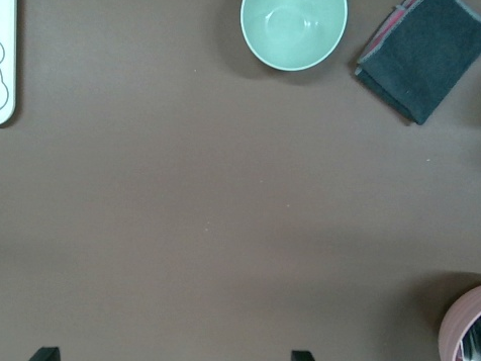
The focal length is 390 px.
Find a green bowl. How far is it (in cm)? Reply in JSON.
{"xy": [293, 12], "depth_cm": 47.4}
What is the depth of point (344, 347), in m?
0.588
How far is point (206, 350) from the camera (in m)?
0.594
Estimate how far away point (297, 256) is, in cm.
55.8
